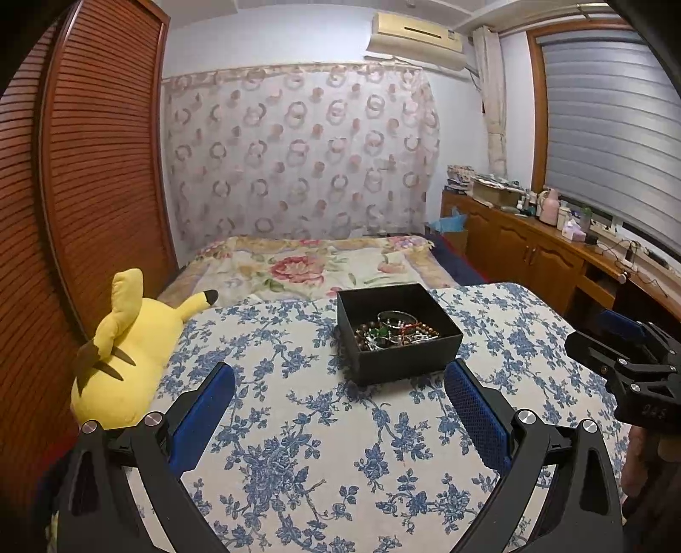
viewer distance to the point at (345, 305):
0.371 m
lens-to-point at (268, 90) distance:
1.553 m
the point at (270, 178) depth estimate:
1.908 m
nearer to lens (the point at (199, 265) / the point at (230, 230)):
the point at (199, 265)
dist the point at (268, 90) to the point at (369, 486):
2.280 m
